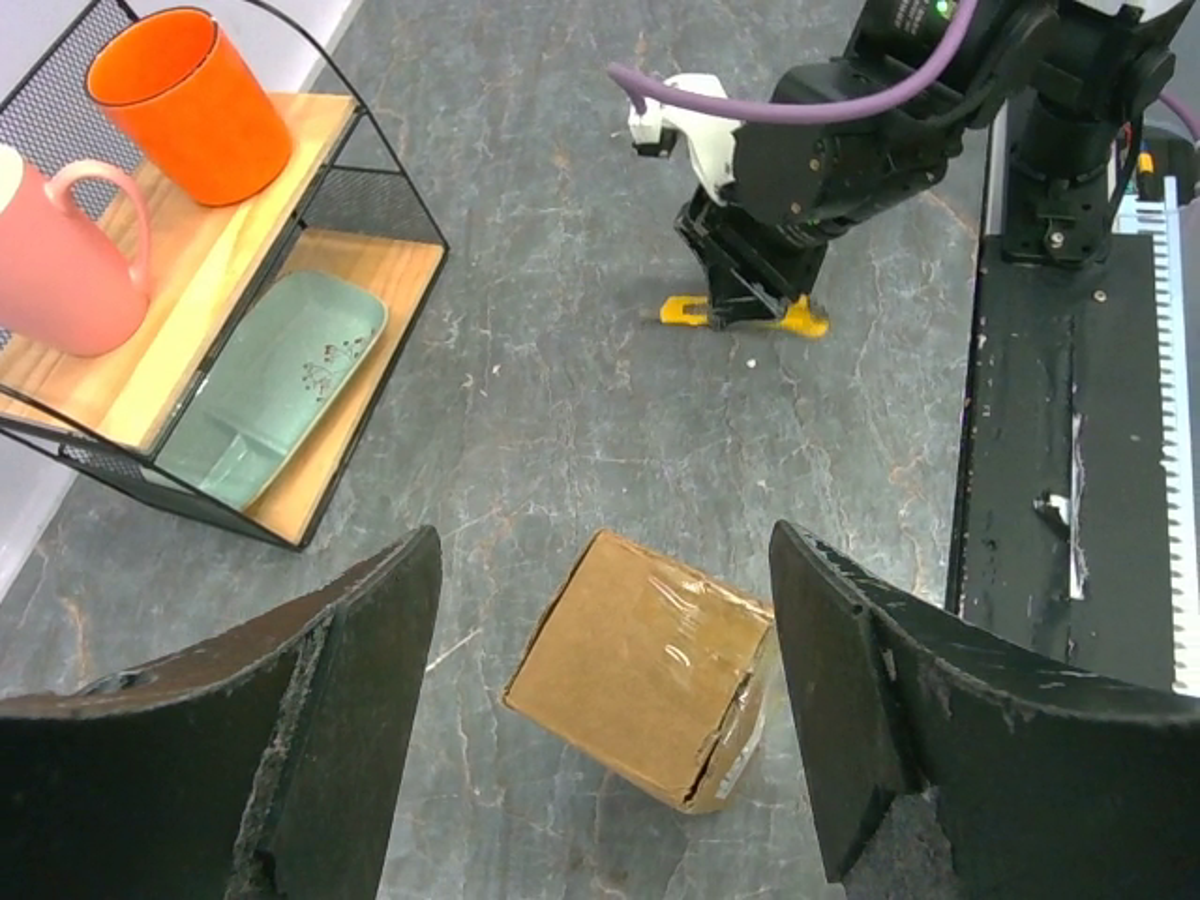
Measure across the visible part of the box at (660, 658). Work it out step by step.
Actual size ≈ 7.0 cm
Edge pixels: (605, 765), (704, 574)
Apparent size = √((704 − 605)² + (765 − 574)²) = 215 px
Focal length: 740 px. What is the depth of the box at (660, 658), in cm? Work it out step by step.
Depth = focal length × actual size / apparent size = 740 × 7.0 / 215 = 24.1 cm
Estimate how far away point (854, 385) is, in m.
0.530
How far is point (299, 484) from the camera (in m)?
0.569
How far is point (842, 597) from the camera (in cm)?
10.8
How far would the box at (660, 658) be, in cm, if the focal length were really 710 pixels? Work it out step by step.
Depth = focal length × actual size / apparent size = 710 × 7.0 / 215 = 23.1 cm
